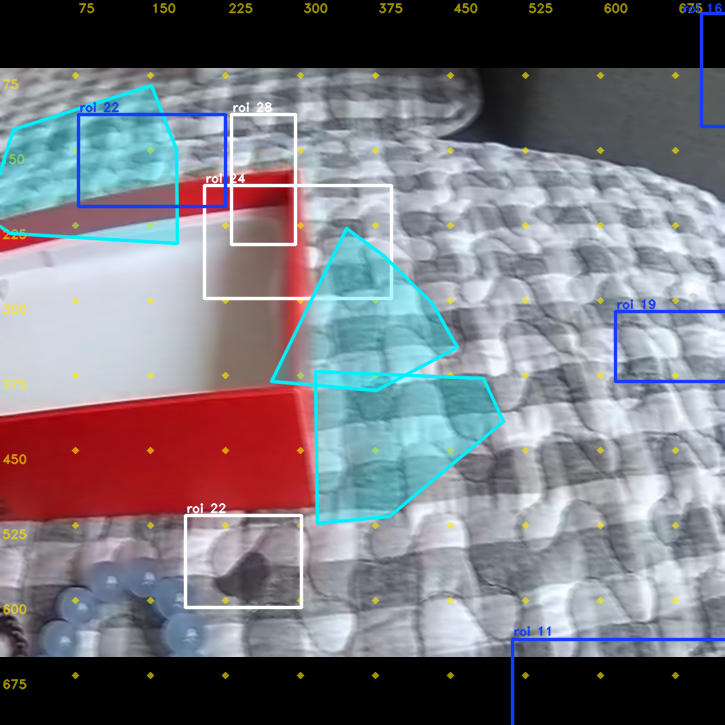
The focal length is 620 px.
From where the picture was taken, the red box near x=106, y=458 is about 153 mm away.
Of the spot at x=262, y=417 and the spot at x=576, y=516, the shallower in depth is the spot at x=262, y=417.
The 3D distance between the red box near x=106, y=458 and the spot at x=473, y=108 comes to 331 mm.
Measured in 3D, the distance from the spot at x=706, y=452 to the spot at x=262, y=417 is 158 mm.
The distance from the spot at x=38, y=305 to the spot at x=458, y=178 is 197 mm.
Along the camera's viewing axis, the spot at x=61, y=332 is 185 mm out.
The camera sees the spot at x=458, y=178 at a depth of 292 mm.
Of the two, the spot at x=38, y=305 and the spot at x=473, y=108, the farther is the spot at x=473, y=108.
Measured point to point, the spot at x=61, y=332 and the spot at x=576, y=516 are 174 mm apart.
